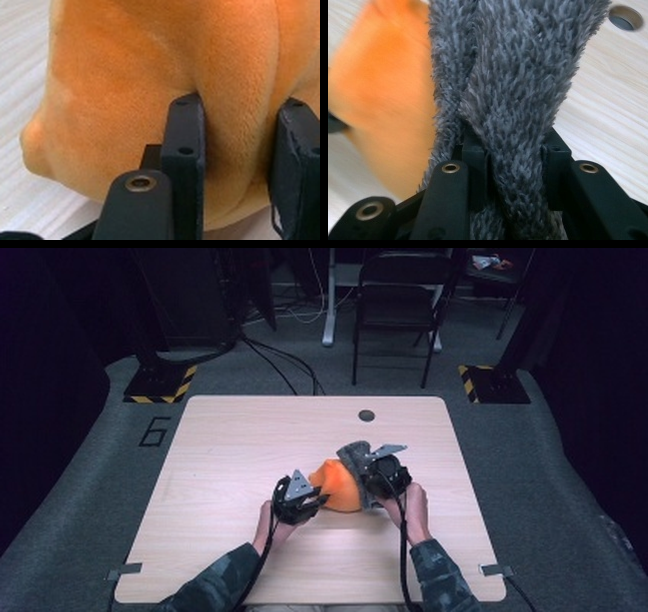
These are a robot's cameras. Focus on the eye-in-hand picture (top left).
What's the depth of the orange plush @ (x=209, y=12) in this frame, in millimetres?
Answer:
82 millimetres.
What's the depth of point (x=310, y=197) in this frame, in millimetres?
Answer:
72 millimetres.
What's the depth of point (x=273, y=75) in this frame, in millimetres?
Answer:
85 millimetres.
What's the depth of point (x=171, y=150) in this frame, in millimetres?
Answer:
76 millimetres.
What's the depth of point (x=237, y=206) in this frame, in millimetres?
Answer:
104 millimetres.
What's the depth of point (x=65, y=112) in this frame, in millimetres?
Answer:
106 millimetres.
